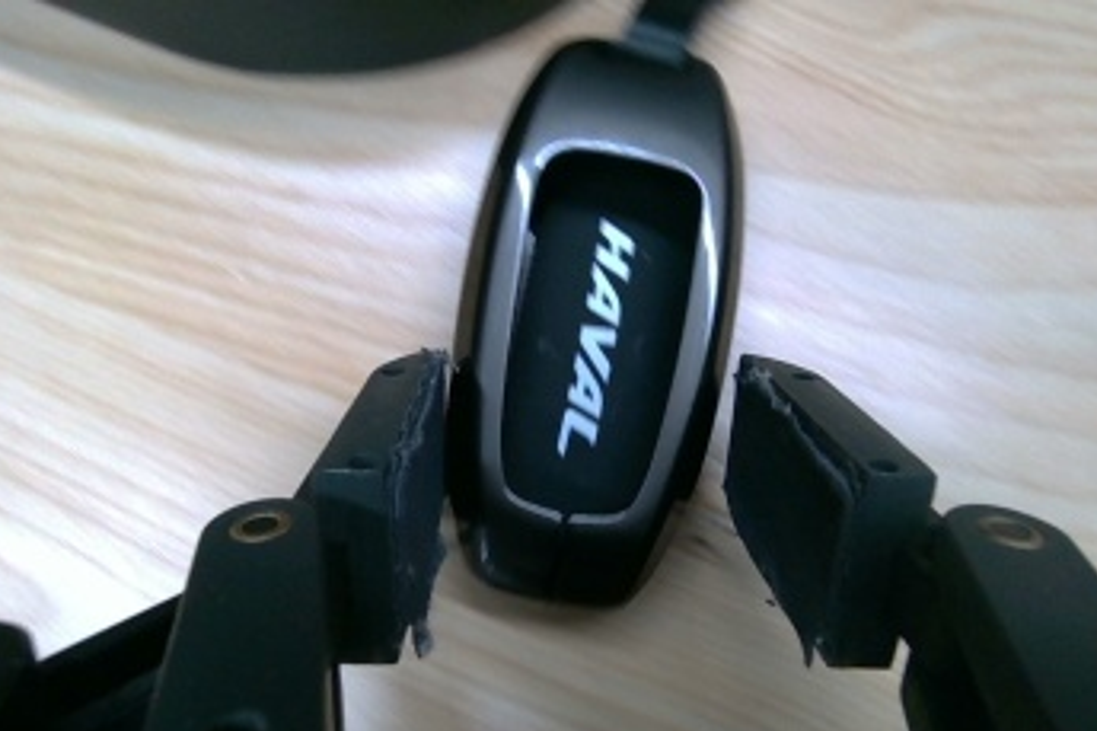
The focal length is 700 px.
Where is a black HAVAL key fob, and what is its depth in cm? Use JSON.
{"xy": [591, 343], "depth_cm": 9.0}
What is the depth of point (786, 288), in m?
0.121
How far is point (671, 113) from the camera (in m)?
0.093
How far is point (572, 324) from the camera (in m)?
0.091
